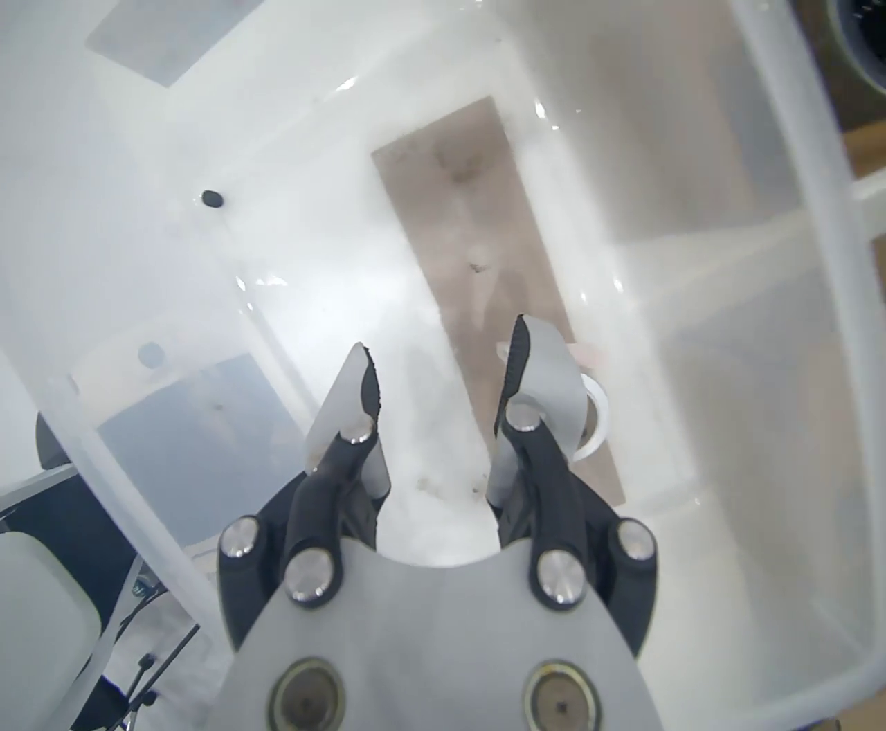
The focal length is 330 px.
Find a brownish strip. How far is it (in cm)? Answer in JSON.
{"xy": [453, 186], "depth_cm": 14.9}
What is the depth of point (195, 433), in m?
0.194
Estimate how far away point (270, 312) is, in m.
0.171
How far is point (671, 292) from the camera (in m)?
0.152
